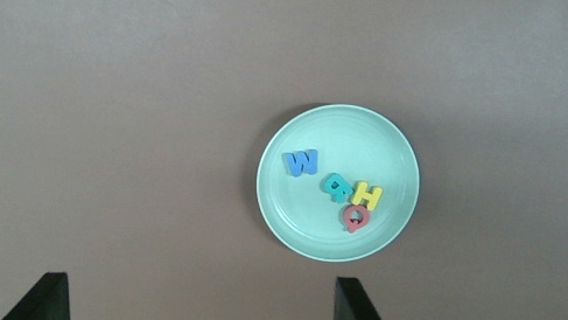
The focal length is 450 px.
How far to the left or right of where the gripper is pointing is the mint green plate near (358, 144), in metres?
0.170 m to the right.

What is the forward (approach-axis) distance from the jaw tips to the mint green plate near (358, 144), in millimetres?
Roughly 409 mm.

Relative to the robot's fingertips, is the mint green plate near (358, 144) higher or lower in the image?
Higher.

